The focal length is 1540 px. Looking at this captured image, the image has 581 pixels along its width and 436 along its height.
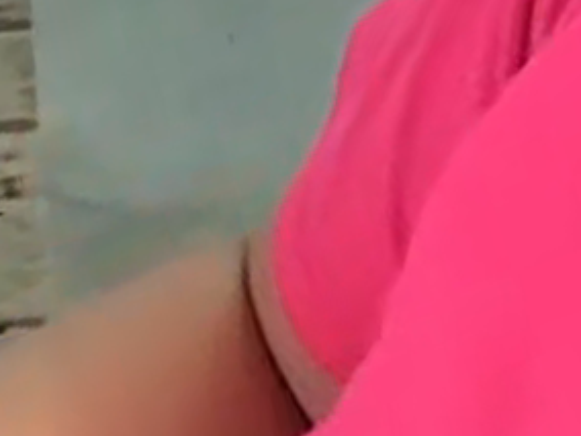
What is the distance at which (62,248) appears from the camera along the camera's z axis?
160.7cm

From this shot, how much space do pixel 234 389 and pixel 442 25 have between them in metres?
0.140

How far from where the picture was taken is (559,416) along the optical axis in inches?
10.12

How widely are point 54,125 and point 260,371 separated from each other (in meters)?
1.300

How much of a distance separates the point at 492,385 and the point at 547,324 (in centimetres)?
1.4

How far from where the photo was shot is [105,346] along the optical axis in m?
0.427

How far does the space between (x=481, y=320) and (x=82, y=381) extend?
171mm

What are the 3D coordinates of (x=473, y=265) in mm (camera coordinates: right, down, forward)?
(32, 8, 283)

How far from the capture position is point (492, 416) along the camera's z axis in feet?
0.881

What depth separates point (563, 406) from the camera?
0.257 meters

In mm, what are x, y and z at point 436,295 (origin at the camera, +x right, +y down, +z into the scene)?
(26, 14, 287)

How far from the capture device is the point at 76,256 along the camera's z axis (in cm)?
162.6

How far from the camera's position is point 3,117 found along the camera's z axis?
1.668 metres

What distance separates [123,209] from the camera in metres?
1.734

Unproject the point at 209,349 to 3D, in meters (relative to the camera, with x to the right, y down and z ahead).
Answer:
(-0.023, 0.037, 0.436)

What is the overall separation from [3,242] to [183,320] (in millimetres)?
1139

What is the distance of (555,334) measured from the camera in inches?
10.36

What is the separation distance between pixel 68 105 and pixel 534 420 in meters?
1.516
